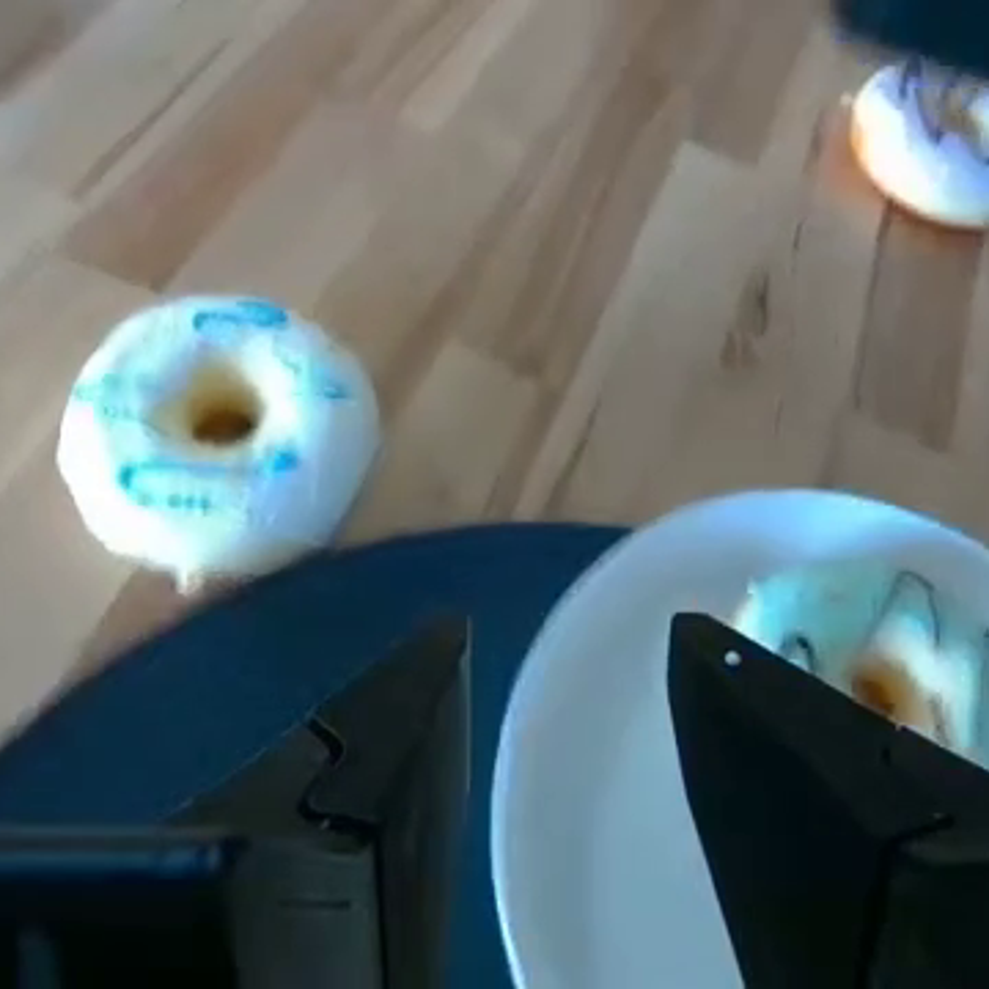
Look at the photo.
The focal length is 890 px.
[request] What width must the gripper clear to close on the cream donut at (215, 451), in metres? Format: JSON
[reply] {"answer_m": 0.080}
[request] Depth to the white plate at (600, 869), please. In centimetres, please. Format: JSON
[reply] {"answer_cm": 22.4}
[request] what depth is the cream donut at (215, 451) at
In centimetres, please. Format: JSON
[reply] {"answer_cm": 23.8}
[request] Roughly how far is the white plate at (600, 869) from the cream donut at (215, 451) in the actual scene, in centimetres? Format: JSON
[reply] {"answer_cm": 14.7}
